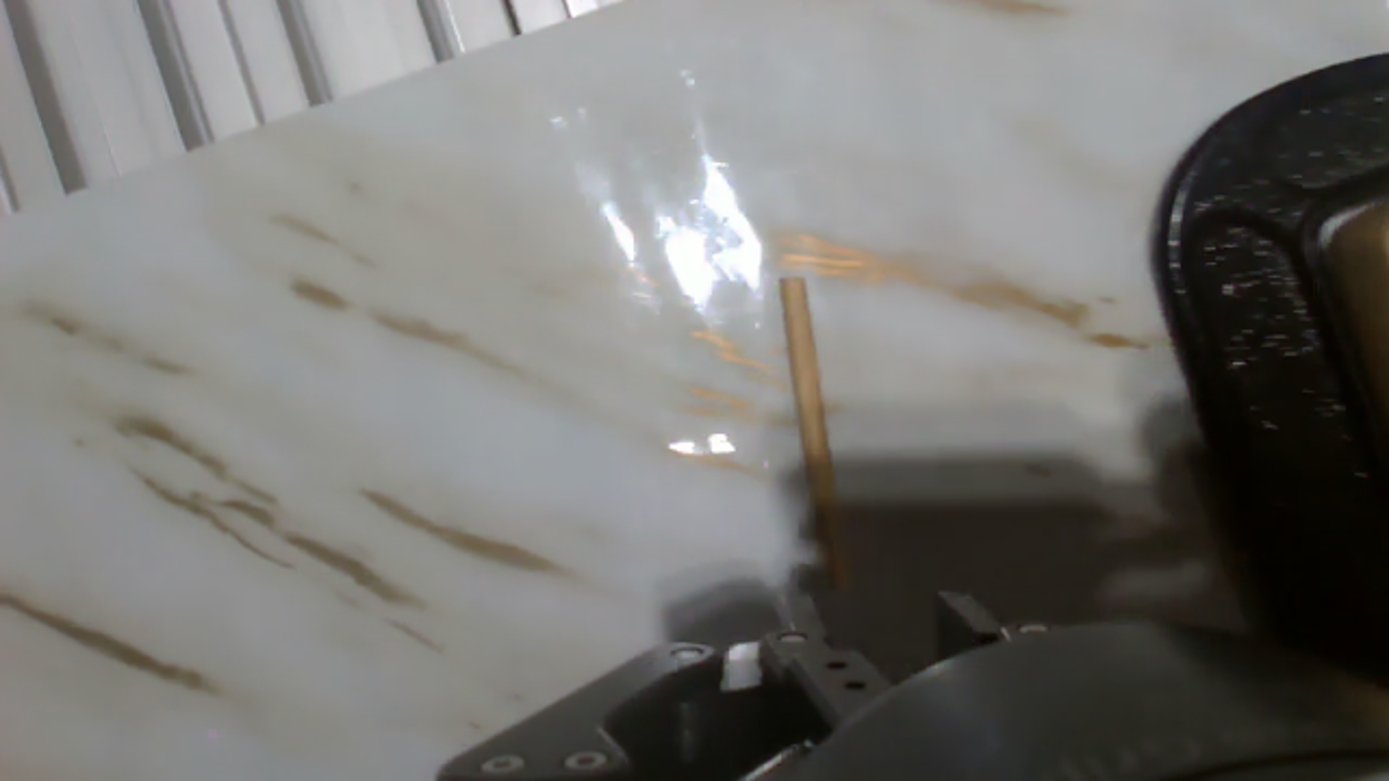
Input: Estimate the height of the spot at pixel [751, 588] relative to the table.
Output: 0.0 cm
